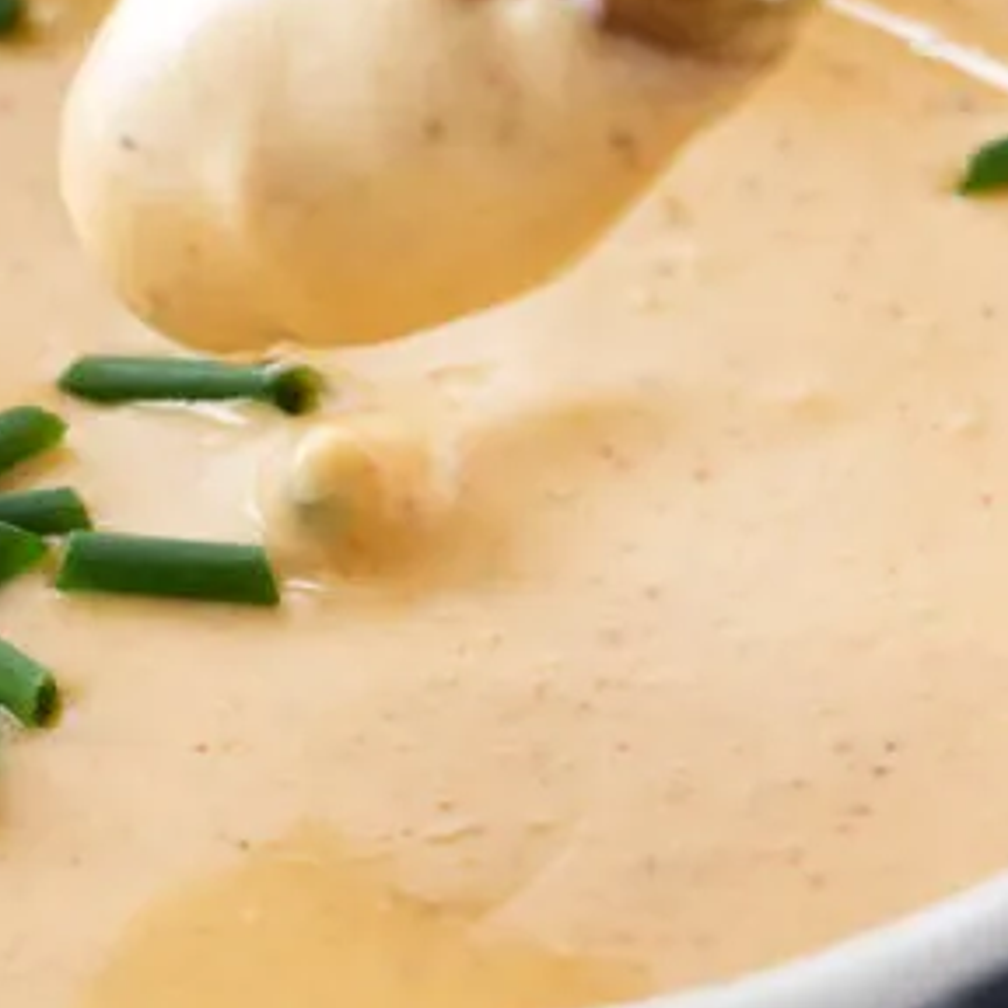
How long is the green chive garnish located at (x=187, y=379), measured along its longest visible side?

1.1cm

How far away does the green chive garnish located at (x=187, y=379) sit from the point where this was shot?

31.7cm

